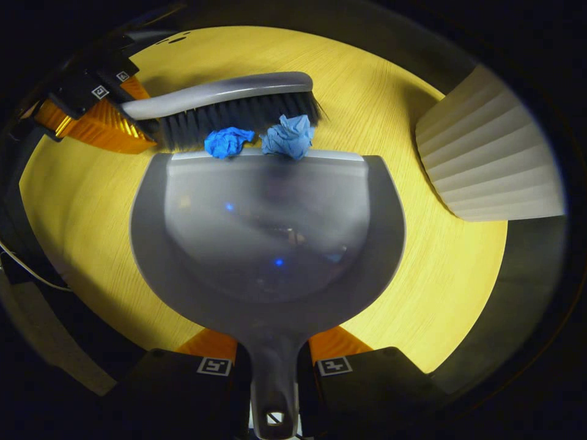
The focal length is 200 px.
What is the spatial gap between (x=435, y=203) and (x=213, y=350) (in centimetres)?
26.7

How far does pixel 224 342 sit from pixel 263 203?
112mm

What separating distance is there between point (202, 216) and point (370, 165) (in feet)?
0.50

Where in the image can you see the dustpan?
[269, 231]

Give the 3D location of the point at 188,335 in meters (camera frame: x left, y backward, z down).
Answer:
(0.098, -0.138, 0.127)

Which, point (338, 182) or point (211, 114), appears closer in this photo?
point (211, 114)

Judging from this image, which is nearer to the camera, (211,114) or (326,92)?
(211,114)

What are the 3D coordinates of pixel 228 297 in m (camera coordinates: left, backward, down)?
(0.048, -0.130, 0.066)

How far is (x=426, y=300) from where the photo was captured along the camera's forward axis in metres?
0.17

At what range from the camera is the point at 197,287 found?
0.405 feet

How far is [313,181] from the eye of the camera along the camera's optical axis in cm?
15.3

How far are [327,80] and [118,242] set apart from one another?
33.4 cm

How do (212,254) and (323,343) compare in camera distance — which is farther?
(212,254)

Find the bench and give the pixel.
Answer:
[79, 201]

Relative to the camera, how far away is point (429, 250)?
183 mm

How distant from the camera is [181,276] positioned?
0.397 feet

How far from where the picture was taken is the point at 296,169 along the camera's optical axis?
0.15 metres

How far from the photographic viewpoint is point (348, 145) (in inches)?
7.19

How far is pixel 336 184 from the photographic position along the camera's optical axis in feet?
0.52
